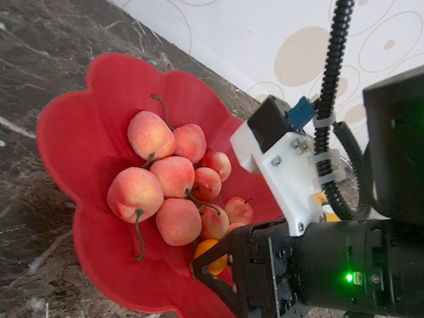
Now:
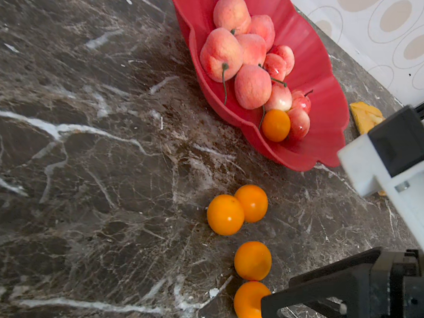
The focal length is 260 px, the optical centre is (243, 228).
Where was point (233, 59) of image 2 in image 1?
[149, 205]
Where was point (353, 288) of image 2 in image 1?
moved
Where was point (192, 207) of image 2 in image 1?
out of view
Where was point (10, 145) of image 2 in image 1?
out of view
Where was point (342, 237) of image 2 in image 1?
out of view
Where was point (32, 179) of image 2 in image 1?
out of view
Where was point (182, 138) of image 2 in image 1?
out of view
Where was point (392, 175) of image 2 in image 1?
moved
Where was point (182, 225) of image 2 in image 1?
out of view
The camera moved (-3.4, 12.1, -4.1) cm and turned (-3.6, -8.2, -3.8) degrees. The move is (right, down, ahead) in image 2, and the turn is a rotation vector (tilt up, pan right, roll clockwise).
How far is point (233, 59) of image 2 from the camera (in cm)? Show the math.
In image 1: (149, 205)
Lens distortion: small, but non-square pixels can throw off triangulation
Estimated depth ≈ 25.6 cm
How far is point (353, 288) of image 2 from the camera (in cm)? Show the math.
In image 1: it moved, so can't triangulate
Estimated depth ≈ 13.9 cm
